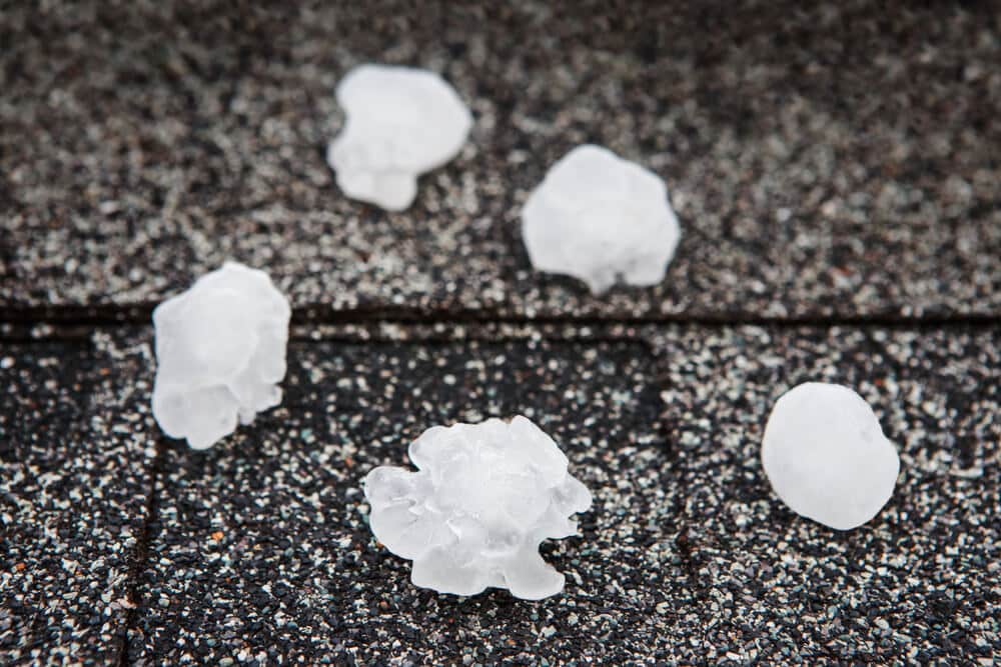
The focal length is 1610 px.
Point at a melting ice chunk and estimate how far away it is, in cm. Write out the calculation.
Position in the image: (477, 508)
Edge pixels: (371, 512), (590, 504)
Span in pixels = √((590 − 371)² + (512 − 504)²) = 219 px
Real span ≈ 4.1 cm
Distance from the camera = focal length × real span ÷ span in pixels = 1610 × 4.1 ÷ 219 = 30.1 cm
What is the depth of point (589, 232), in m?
0.359
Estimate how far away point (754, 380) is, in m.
0.345
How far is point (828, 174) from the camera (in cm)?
39.5
